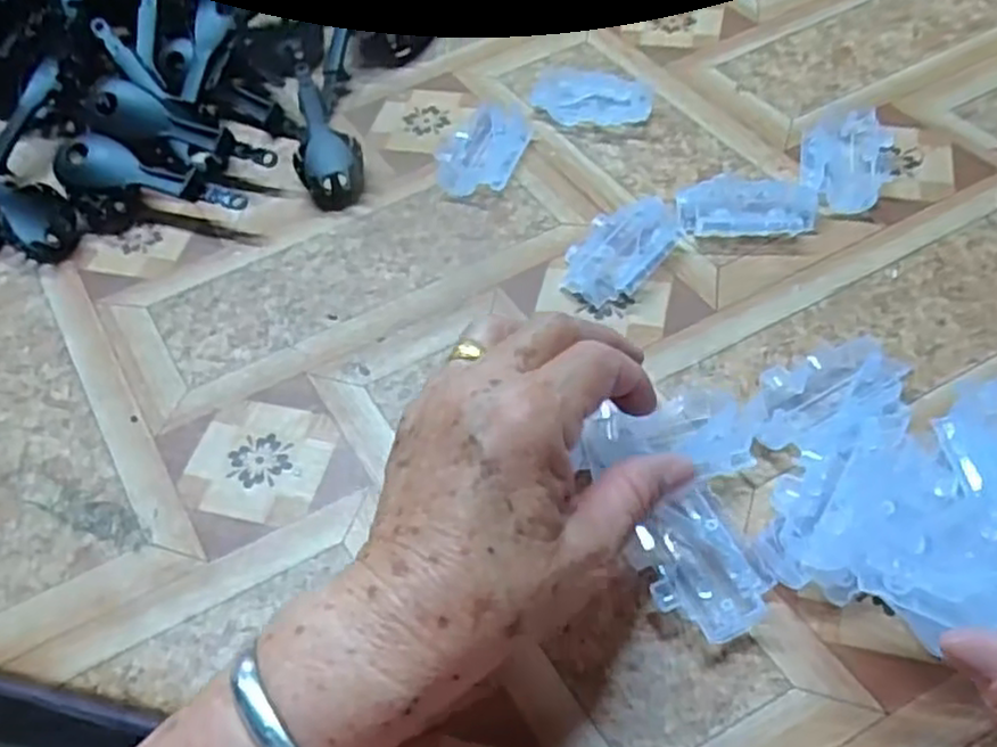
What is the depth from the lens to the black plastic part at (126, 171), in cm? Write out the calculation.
Edge pixels: (54, 173), (247, 197)
Real size parallel to the image plane ≈ 10.6 cm
Size in the image = √((247 - 54)² + (197 - 173)²) = 194 px
Focal length ≈ 800 px
Depth = focal length × real size / size in the image = 800 × 10.6 / 194 = 43.7 cm
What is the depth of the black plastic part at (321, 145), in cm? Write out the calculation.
Edge pixels: (296, 71), (363, 191)
Real size parallel to the image plane ≈ 8.1 cm
Size in the image = √((363 - 296)² + (191 - 71)²) = 137 px
Depth = focal length × real size / size in the image = 800 × 8.1 / 137 = 47.3 cm
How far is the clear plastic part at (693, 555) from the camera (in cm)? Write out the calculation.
Edge pixels: (656, 507), (741, 636)
Real size parallel to the image plane ≈ 5.9 cm
Size in the image = √((741 - 656)² + (636 - 507)²) = 154 px
Depth = focal length × real size / size in the image = 800 × 5.9 / 154 = 30.6 cm
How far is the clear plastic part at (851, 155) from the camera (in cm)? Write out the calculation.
Edge pixels: (850, 111), (849, 215)
Real size parallel to the image plane ≈ 5.5 cm
Size in the image = √((850 - 849)² + (215 - 111)²) = 104 px
Depth = focal length × real size / size in the image = 800 × 5.5 / 104 = 42.3 cm
